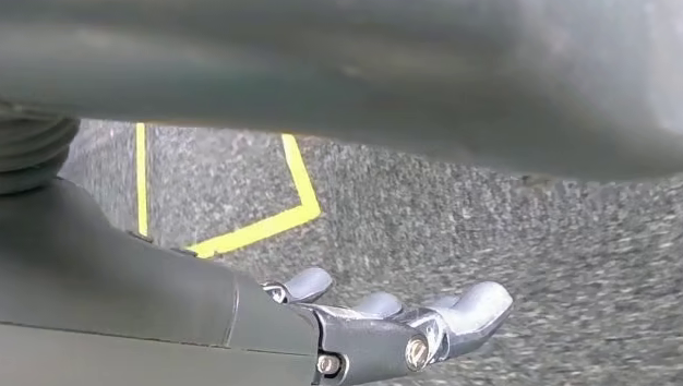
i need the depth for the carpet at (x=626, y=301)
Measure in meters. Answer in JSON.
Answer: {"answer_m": 0.469}
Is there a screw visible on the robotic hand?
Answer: Yes, there is
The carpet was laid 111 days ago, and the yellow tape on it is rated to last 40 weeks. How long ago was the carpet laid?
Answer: The carpet was laid 111 days ago.
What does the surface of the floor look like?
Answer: Speckled grey
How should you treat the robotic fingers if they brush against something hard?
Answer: Stop and ease them away gently
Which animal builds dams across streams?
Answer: The beaver
